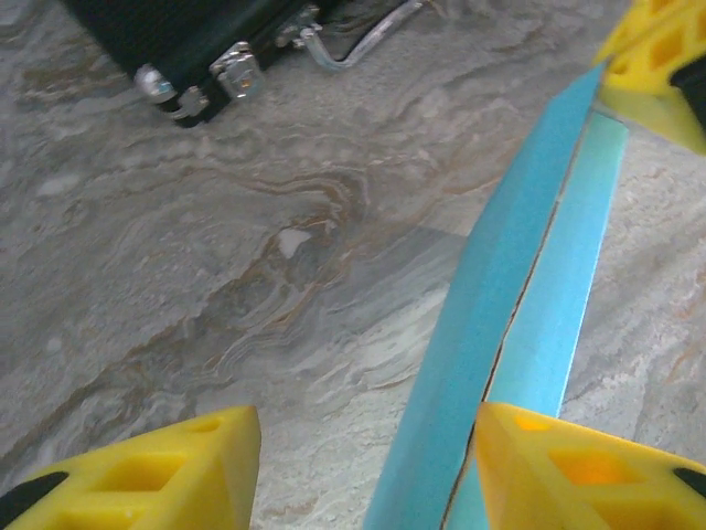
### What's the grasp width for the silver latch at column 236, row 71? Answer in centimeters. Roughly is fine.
3 centimeters

